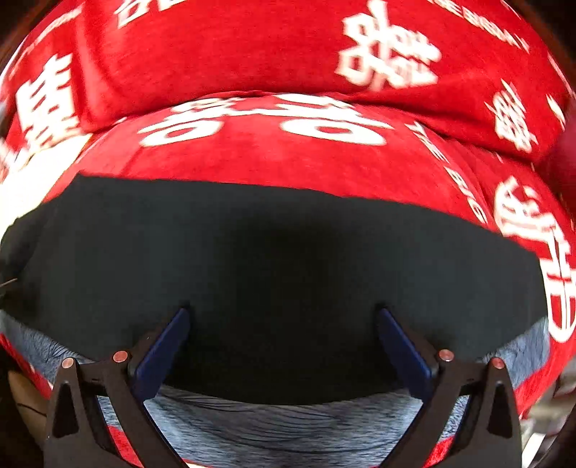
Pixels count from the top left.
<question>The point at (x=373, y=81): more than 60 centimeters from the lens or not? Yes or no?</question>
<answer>no</answer>
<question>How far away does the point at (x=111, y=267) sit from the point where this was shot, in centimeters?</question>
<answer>Somewhere near 11.5 centimeters.</answer>
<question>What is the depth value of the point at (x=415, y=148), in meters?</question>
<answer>Its depth is about 0.229 meters.</answer>
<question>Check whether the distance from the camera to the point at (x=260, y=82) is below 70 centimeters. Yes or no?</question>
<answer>yes</answer>
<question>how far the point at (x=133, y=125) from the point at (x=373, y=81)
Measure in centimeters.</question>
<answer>Around 43.3 centimeters.</answer>
